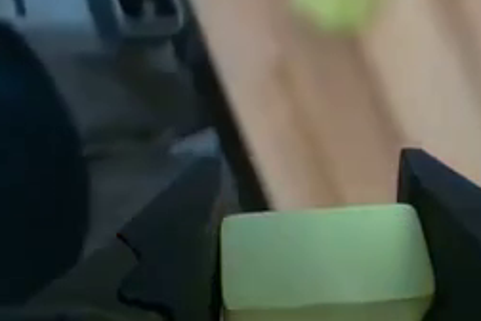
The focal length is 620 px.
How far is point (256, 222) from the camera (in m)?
0.09
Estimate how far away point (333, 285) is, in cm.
8.3
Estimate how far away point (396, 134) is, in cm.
29.3
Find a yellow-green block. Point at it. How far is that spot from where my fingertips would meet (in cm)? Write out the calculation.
Where the fingertips would meet: at (312, 181), depth ≈ 10.9 cm
Yellow-green block: at (321, 276), depth ≈ 8.3 cm
Ahead = object depth - fingertip depth = 8.3 - 10.9 = -2.6 cm
Right of the fingertips ≈ -0.1 cm
Down from the fingertips ≈ 0.8 cm
Straight-line distance = √(ahead² + right² + down²) = √((-2.6)² + (-0.1)² + 0.8²) = 2.7 cm
